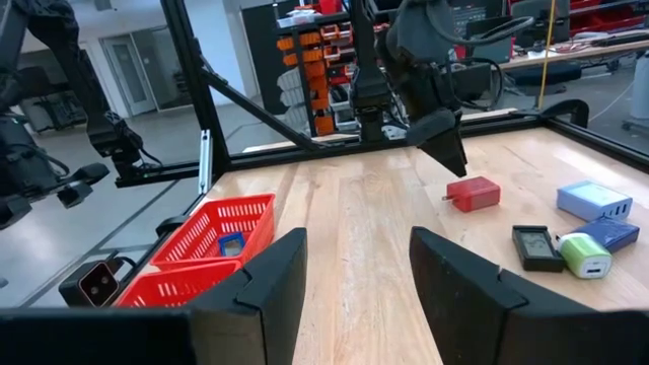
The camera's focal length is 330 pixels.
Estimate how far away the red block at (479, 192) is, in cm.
43.1
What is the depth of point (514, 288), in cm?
6.5
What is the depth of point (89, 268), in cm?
38.0
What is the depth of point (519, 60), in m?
2.039
